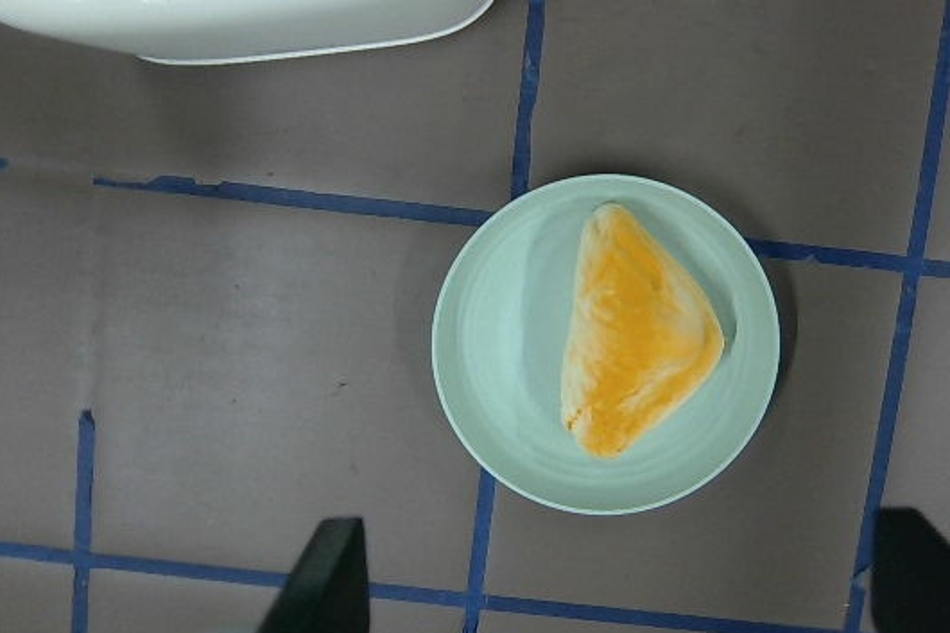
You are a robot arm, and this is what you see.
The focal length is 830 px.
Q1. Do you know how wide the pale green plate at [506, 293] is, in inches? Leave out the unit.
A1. 7.9

